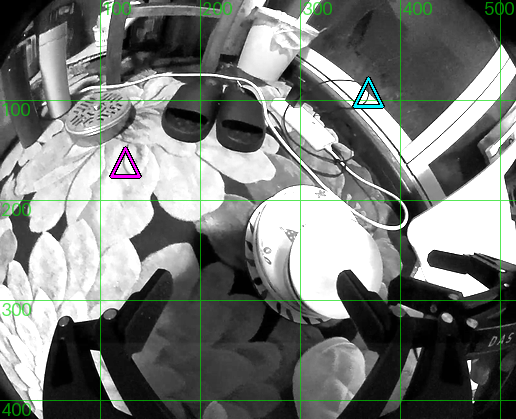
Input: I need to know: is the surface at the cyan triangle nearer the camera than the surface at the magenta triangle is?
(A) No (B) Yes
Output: A
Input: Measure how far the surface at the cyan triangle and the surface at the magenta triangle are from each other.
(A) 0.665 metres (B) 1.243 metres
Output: A
